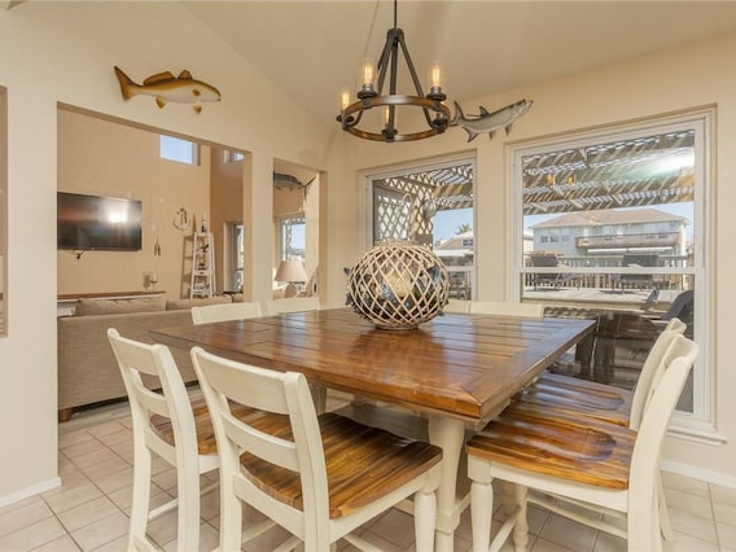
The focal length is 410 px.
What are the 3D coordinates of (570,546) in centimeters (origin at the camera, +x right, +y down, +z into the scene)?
(83, 110, 168)

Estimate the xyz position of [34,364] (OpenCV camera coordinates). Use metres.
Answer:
(-1.66, 0.44, 2.05)

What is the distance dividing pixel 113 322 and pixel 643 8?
380 cm

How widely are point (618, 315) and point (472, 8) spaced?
79.6 inches

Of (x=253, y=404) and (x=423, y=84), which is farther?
(x=423, y=84)

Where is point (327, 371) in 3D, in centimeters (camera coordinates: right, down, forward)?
(-11, 25, 106)

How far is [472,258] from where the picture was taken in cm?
323

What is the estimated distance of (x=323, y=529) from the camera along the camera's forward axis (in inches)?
37.2

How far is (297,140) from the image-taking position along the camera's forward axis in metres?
3.44

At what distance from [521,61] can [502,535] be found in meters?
2.56

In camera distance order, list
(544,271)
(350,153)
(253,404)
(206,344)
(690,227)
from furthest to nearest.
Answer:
1. (350,153)
2. (544,271)
3. (690,227)
4. (206,344)
5. (253,404)

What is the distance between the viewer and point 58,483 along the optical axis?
210 centimetres

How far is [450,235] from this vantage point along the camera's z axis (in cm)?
335

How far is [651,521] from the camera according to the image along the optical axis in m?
1.04

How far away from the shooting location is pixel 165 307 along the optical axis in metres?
3.57

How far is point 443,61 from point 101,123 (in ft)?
18.3

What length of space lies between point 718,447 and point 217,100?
356 centimetres

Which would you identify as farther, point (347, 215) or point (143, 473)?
point (347, 215)

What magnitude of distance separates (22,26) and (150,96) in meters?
0.63

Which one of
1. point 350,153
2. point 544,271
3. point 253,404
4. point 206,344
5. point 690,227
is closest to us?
point 253,404

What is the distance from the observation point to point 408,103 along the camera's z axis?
157cm

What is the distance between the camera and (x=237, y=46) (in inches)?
115

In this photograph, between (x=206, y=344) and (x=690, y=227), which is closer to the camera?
(x=206, y=344)
